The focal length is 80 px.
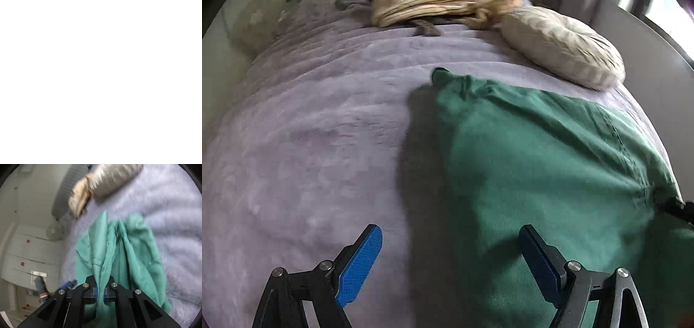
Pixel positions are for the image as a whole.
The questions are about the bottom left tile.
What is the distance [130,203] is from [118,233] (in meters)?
0.118

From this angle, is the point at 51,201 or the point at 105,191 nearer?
the point at 105,191

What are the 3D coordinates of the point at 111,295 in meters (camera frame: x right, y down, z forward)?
(0.010, 0.049, 0.065)

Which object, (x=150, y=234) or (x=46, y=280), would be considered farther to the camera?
(x=46, y=280)

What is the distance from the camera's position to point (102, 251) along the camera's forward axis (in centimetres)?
12.0

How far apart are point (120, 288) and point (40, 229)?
247.2 centimetres

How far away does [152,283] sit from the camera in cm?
9.4

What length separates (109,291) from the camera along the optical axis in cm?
7.2

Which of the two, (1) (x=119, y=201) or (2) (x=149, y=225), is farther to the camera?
(1) (x=119, y=201)

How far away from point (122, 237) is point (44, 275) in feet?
6.710

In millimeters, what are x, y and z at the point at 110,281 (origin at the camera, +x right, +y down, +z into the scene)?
(11, 43, 88)

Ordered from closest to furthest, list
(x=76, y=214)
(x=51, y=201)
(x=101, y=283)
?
(x=101, y=283) < (x=76, y=214) < (x=51, y=201)

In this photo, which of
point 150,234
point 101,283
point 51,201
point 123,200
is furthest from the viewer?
point 51,201

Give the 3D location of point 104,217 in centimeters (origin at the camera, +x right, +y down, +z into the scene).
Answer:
(0.6, -6.2, 16.4)

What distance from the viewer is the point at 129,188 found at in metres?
0.218

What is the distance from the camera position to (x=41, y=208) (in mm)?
1280

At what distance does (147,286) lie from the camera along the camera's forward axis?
3.70 inches

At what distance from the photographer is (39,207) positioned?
4.045 ft

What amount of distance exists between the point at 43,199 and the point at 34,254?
52.97 inches

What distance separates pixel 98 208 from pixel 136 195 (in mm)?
250

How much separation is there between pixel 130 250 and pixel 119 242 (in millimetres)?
38

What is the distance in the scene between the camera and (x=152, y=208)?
0.138 metres

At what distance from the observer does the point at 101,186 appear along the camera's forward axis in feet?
0.910
